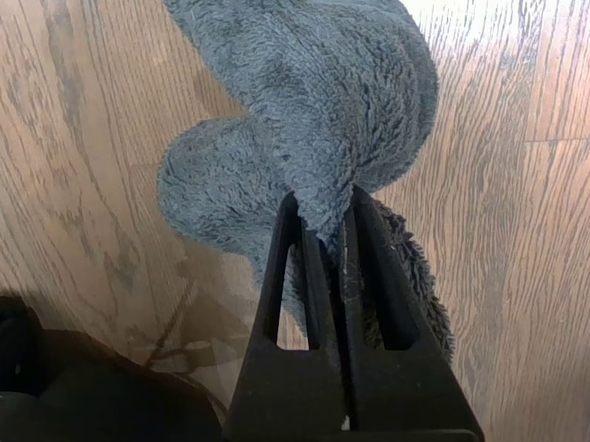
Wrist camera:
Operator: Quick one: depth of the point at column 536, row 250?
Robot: 51.5cm
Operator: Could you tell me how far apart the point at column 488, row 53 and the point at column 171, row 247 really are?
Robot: 35.5cm
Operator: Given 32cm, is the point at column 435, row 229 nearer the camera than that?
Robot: no
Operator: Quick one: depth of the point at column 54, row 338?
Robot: 53.5cm
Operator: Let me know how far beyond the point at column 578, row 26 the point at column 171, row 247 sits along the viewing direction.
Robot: 8.2cm
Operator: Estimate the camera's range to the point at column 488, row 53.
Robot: 42.3cm
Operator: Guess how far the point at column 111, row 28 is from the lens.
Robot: 40.8cm
